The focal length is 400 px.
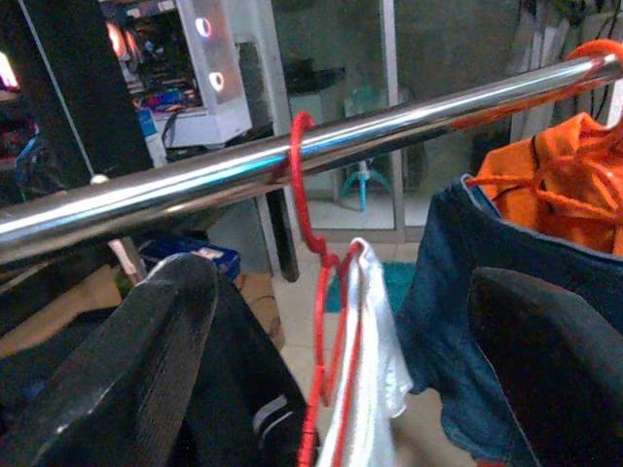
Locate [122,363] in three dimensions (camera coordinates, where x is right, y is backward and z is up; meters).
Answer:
(-0.029, -0.060, -0.020)

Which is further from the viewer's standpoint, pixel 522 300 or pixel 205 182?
pixel 205 182

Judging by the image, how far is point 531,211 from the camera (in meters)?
0.421

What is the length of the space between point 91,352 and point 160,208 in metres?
0.077

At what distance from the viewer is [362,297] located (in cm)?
29.2

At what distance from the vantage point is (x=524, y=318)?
77mm

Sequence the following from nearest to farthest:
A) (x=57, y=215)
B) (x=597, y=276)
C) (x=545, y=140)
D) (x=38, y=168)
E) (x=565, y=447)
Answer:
(x=565, y=447) → (x=57, y=215) → (x=597, y=276) → (x=545, y=140) → (x=38, y=168)

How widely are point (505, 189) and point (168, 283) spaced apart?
0.432 m

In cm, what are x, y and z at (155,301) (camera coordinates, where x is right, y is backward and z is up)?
(-2.9, -7.3, -1.2)

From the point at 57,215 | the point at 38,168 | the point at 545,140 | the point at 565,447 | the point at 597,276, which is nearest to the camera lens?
the point at 565,447

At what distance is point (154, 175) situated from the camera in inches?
5.25

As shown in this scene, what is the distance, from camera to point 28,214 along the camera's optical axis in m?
0.118

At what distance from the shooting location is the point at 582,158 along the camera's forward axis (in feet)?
1.232

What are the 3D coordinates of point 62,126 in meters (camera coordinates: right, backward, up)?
(-0.484, -0.753, 0.209)

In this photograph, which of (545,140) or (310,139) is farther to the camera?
(545,140)

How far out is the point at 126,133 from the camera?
2.873 ft

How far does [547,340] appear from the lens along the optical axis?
0.230 ft

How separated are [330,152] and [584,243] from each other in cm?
35.1

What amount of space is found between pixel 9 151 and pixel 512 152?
990mm

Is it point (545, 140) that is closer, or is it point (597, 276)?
point (597, 276)

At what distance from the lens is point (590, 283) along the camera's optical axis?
29.1 centimetres

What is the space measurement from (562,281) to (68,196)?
0.334 meters

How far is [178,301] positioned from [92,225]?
68 mm
